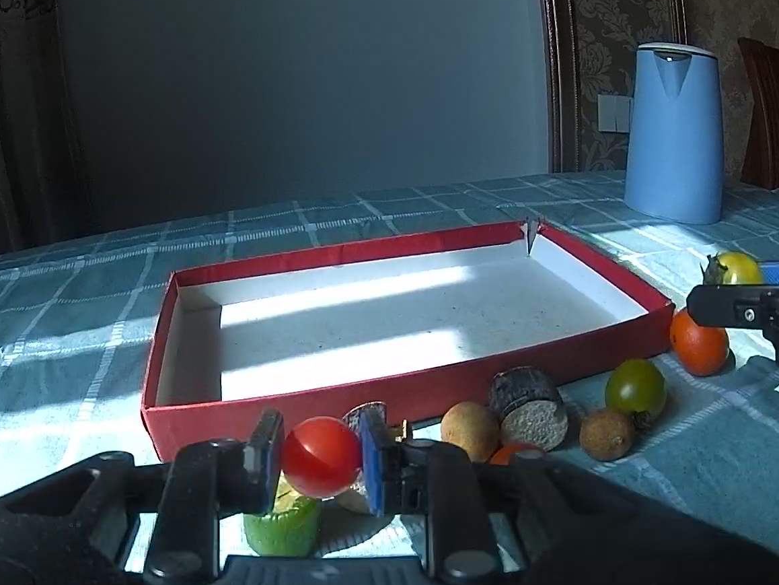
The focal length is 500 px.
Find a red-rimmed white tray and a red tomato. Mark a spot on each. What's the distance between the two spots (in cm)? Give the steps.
Red-rimmed white tray: at (406, 322), depth ≈ 35.0 cm
Red tomato: at (321, 450), depth ≈ 13.0 cm
Difference in the image plane ≈ 6.3 cm
Depth difference = 35.0 - 13.0 = 22.0 cm
Total distance = √(difference in the image plane² + depth difference²) = √(6.3² + 22.0²) = 22.9 cm
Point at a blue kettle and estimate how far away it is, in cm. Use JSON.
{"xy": [675, 124], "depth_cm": 49.5}
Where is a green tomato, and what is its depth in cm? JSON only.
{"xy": [634, 386], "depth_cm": 21.4}
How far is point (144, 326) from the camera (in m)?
0.382
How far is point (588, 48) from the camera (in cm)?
95.6
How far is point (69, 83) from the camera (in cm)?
118.5
